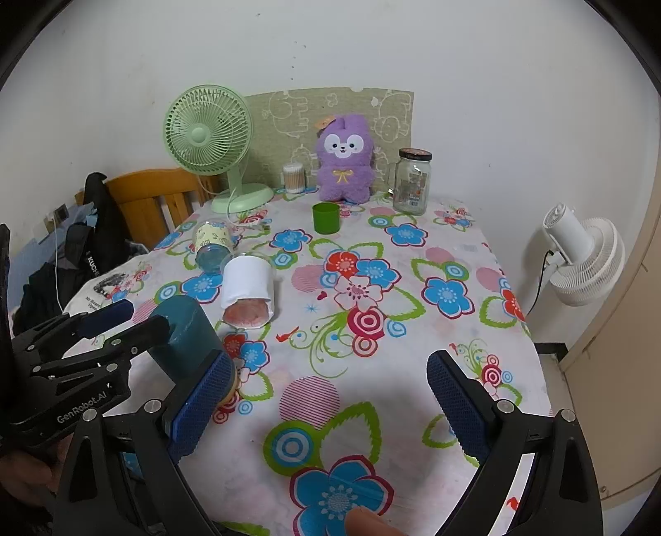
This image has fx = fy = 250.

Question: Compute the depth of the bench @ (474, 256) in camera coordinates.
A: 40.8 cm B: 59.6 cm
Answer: A

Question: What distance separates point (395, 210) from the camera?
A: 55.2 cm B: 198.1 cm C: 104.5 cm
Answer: A

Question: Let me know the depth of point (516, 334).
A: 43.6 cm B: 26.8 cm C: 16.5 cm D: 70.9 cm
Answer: B

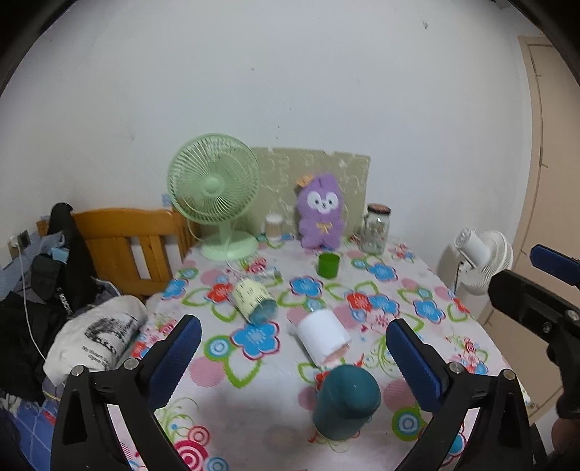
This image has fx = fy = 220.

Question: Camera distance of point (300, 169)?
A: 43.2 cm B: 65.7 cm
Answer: B

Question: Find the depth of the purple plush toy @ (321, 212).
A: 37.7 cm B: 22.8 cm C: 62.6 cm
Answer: C

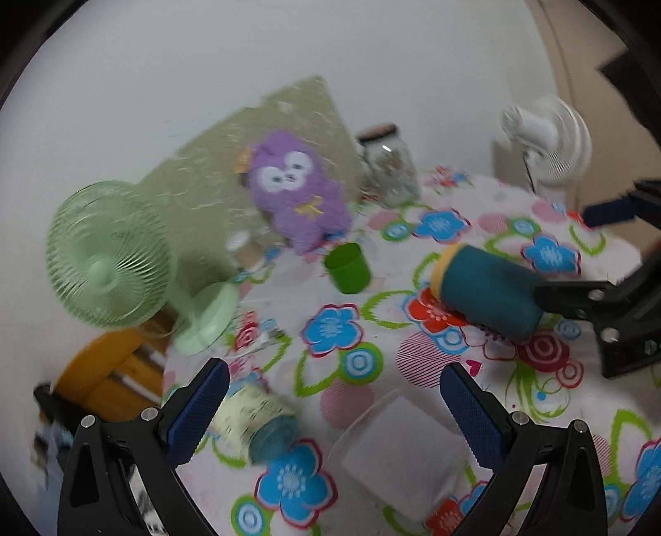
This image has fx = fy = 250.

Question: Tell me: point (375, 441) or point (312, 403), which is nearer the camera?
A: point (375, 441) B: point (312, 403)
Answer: A

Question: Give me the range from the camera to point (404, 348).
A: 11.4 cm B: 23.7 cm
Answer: B

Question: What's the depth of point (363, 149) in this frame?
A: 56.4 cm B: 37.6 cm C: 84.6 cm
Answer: B

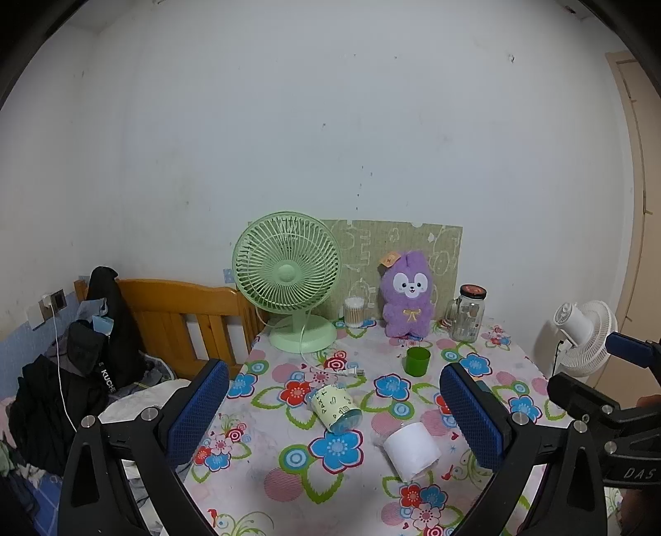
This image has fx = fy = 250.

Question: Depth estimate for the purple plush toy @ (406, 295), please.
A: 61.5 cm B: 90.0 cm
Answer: A

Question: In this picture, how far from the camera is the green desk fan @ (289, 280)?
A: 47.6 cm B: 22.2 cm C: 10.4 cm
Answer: A

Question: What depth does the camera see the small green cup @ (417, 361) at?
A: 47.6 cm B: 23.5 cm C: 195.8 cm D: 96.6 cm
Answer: A

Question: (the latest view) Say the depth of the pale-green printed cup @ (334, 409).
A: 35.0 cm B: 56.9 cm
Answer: A

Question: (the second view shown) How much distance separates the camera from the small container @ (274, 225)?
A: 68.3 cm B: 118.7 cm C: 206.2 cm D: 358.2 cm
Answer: A

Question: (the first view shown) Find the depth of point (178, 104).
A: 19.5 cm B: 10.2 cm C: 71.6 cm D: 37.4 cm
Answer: D

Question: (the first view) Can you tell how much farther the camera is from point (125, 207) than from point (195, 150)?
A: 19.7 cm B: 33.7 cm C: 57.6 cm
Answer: B

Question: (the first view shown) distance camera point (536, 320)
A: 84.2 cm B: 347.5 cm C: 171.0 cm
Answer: A

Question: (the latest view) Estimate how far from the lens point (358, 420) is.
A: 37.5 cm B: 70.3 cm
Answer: A

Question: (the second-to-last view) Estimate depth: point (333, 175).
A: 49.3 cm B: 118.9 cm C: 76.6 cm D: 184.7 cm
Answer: A

